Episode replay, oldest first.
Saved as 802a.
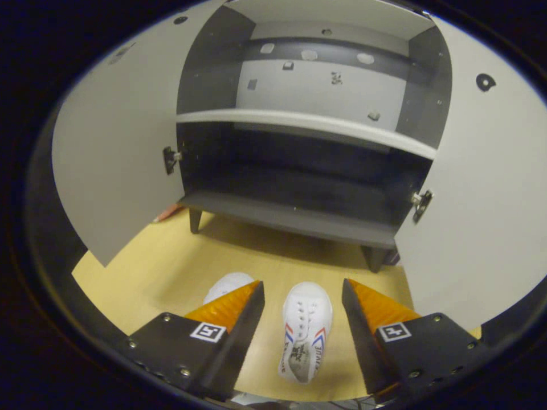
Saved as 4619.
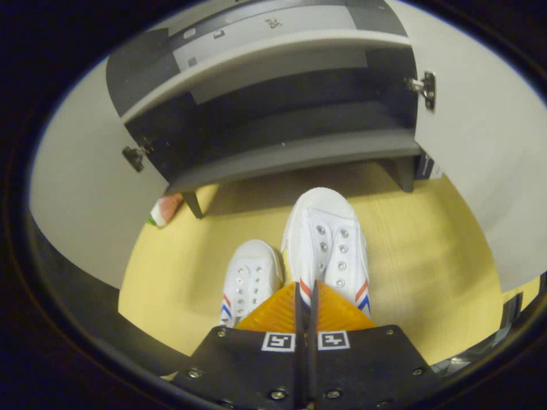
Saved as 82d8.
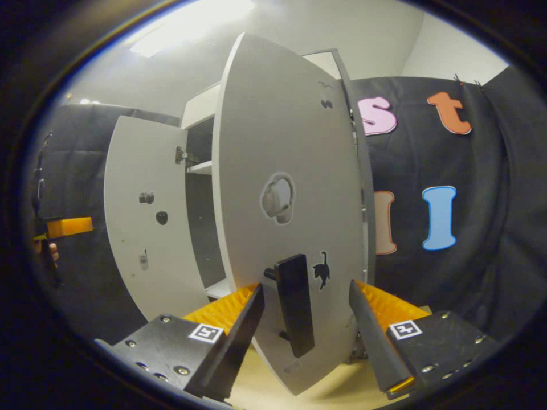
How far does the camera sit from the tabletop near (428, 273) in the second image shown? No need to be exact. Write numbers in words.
eighteen centimetres

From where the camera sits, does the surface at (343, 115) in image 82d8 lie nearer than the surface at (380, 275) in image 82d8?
yes

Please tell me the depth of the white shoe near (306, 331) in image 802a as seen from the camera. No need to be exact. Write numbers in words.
twenty-two centimetres

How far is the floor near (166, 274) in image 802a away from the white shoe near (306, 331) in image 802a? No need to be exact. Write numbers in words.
thirty-two centimetres

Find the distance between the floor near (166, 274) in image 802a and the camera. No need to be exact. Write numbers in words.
thirty-four centimetres

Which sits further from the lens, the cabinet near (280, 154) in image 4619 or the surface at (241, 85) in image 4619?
the surface at (241, 85) in image 4619

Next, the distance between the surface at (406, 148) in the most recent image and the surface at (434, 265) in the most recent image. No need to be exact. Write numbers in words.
fifty-seven centimetres

